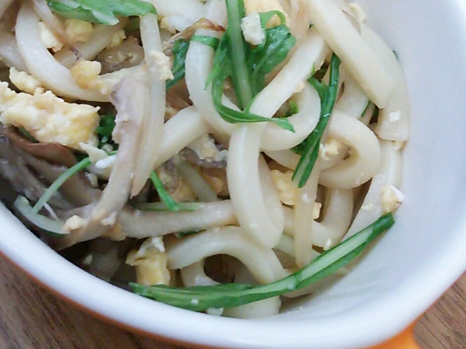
If you stretched a string from the green stem at (274, 288) straight to the green leafy vegetable at (236, 10), how long would it be?
6.4 cm.
Measure the green stem at (274, 288) for me, longest side.
6.0 cm.
